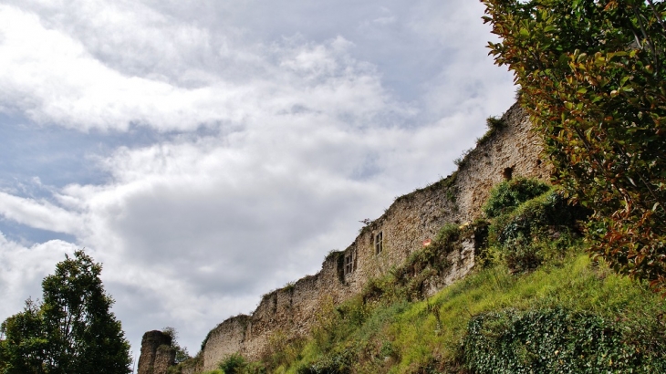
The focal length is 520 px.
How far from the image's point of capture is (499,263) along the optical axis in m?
11.5

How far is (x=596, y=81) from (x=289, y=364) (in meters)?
14.2

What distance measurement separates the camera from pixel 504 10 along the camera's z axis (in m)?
6.29

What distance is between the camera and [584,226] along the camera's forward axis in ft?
21.1

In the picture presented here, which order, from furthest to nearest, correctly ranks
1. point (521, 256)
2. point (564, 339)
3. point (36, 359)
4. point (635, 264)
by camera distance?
point (36, 359)
point (521, 256)
point (564, 339)
point (635, 264)

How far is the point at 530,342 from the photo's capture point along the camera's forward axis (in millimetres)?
7793

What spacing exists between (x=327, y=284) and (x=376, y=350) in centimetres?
1028

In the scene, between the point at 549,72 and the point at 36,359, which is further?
the point at 36,359

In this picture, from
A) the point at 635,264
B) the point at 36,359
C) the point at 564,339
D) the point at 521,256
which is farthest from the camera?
the point at 36,359

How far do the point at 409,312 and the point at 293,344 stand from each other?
25.9 ft

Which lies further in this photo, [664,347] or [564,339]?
[564,339]

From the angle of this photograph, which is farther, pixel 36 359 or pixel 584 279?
pixel 36 359

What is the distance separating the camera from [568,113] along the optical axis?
5.30 m

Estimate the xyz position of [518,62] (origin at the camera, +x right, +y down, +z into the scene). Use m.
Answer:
(2.16, -1.45, 6.07)

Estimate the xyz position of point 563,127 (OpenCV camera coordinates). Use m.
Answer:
(2.46, -0.64, 5.59)

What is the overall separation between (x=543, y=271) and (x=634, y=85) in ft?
20.0

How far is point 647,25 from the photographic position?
5.51 metres

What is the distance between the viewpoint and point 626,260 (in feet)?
19.2

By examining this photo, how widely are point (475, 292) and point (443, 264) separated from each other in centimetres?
264

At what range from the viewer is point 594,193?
5727mm

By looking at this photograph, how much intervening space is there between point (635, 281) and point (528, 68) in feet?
9.49

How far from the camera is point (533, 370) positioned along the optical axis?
751cm

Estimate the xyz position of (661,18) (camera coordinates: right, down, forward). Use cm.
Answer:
(326, -167, 518)
